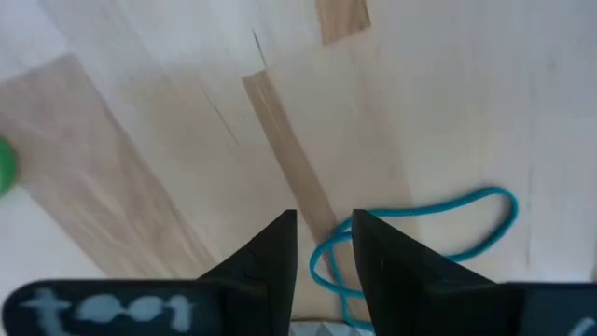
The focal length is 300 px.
Estimate depth: point (408, 143). 11.5 centimetres
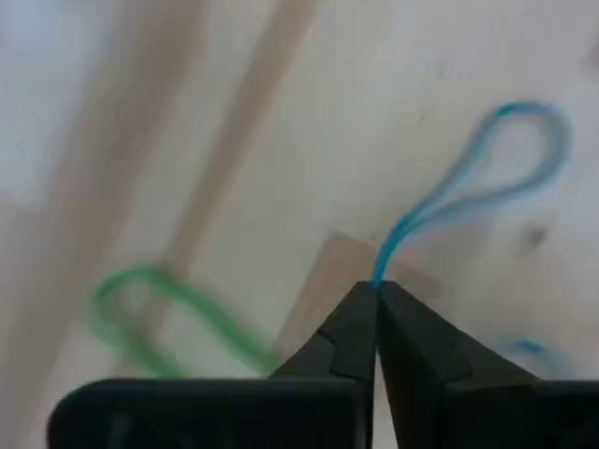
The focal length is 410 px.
Estimate depth: point (397, 228). 12.4 centimetres
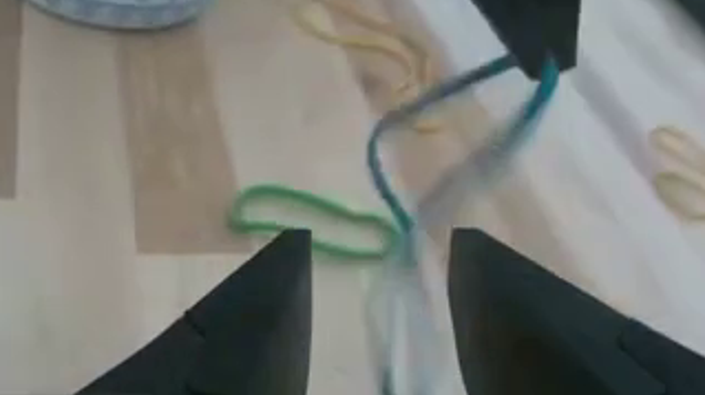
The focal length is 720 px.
Estimate depth: point (474, 287). 9.4 centimetres
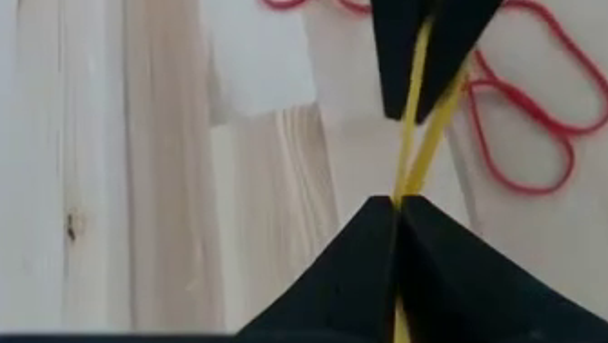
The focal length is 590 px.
Estimate depth: point (298, 198). 21.6 centimetres
